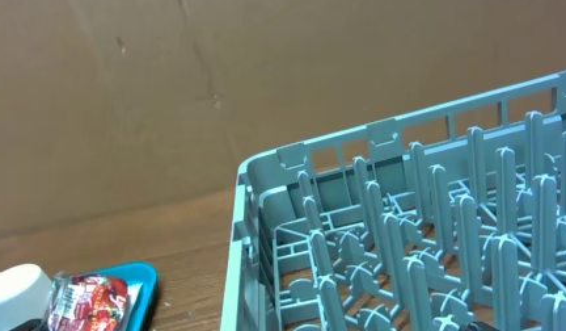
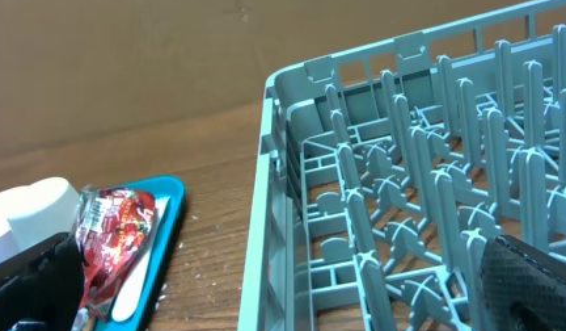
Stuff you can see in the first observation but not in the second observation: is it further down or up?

Up.

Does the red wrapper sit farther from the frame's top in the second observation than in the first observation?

No.

